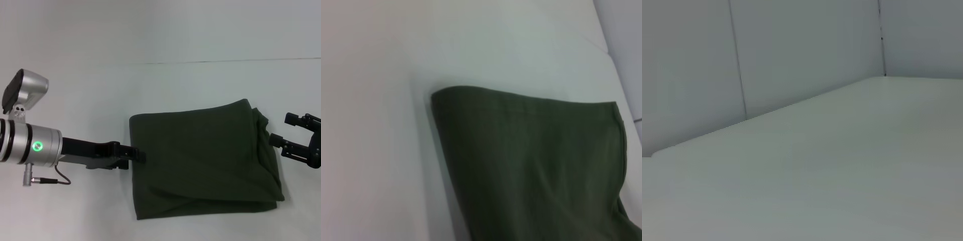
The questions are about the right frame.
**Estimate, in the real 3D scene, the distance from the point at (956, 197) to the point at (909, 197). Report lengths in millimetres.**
Approximately 50mm.

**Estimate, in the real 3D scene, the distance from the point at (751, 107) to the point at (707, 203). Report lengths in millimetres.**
Approximately 433mm.

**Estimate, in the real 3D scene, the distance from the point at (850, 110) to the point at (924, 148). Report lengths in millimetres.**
Approximately 285mm.

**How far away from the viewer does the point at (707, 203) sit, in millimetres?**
Approximately 737mm.

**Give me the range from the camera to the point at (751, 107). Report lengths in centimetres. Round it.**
Approximately 115cm.

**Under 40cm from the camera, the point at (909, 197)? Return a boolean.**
False

